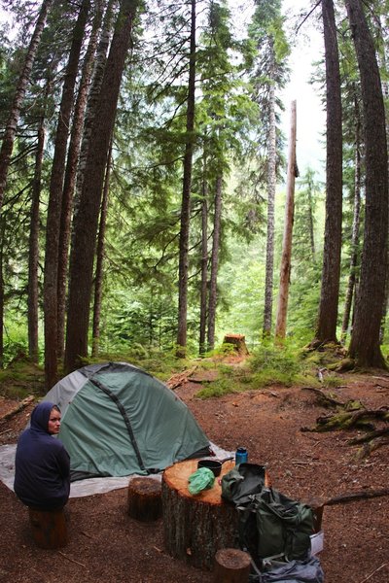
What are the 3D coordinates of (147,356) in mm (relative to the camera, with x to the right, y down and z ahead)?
(-1381, 1893, 12594)

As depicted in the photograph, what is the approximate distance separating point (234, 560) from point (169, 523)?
1144 millimetres

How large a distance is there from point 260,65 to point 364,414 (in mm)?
16873

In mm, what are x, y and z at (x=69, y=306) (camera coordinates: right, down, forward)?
(-2684, 324, 9242)

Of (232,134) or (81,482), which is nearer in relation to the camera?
(81,482)

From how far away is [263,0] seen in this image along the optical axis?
663 inches

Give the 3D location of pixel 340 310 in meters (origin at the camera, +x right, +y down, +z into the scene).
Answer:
(9.60, 1.24, 28.23)

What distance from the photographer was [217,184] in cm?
1764

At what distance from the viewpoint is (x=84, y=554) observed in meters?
4.29

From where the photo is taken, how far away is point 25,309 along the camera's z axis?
62.0 ft

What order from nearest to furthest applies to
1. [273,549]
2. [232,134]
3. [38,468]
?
1. [273,549]
2. [38,468]
3. [232,134]

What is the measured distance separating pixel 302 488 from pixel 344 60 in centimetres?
1325

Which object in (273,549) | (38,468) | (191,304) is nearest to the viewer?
(273,549)

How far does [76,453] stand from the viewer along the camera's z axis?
6168mm

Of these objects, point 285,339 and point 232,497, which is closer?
point 232,497

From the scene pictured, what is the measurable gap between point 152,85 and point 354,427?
10.9m

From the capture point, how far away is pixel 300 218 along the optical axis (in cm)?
2444

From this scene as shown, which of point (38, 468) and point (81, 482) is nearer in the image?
point (38, 468)

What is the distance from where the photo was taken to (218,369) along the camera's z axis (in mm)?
11617

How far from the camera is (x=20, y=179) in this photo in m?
15.4

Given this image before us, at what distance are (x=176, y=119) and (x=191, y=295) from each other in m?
7.50

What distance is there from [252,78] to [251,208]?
5.60m

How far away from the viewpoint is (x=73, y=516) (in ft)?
16.6
